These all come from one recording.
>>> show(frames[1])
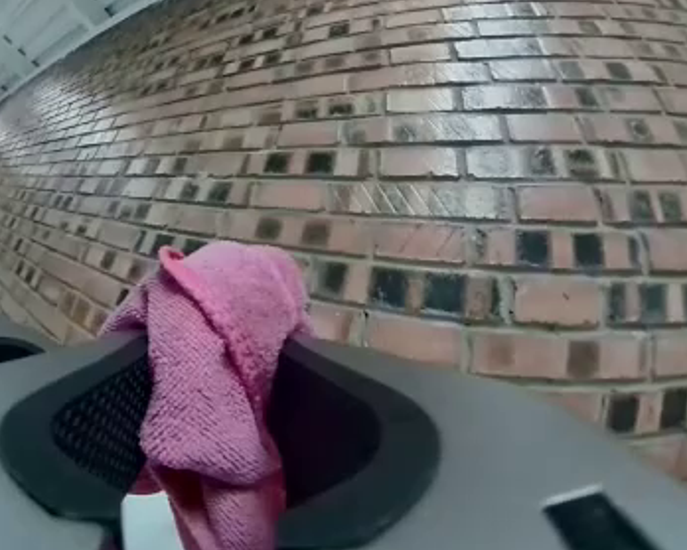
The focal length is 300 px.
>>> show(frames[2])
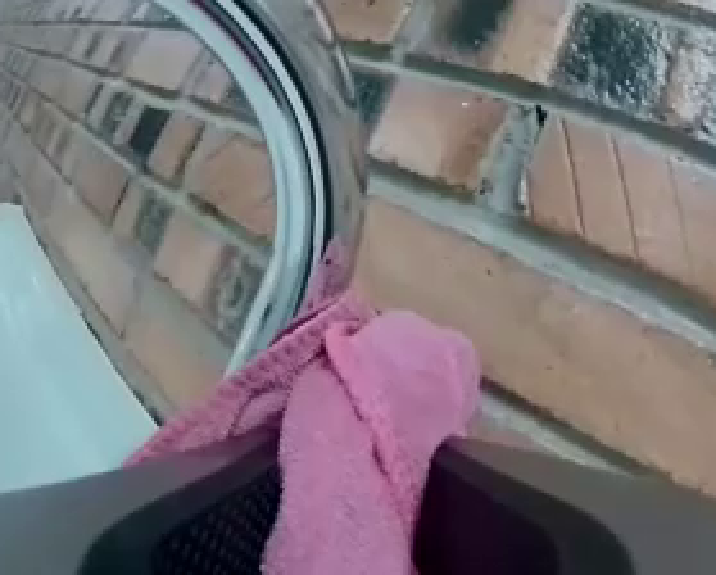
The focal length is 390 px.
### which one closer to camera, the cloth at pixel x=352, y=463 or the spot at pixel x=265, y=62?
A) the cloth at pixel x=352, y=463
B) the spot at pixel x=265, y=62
B

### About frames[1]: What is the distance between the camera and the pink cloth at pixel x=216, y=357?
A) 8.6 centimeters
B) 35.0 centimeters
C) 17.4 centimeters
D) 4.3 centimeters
A

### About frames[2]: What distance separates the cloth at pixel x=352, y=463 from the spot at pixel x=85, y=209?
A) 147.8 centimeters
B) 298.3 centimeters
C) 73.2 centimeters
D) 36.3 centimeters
D

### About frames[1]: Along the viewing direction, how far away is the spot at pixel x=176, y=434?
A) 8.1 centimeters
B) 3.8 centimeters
A

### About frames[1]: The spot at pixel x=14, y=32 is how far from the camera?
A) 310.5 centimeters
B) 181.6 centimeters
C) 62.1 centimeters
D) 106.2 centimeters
D

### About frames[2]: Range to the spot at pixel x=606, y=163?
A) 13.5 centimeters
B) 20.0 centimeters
A

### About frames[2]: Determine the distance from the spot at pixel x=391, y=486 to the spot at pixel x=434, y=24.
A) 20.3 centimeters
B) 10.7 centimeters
A

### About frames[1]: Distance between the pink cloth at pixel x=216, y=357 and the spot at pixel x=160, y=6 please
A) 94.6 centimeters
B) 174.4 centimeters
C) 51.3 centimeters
B

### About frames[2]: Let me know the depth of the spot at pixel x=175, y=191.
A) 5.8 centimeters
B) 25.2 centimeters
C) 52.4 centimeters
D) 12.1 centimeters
B

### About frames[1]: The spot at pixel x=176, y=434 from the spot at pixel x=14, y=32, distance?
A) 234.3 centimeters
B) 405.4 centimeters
B

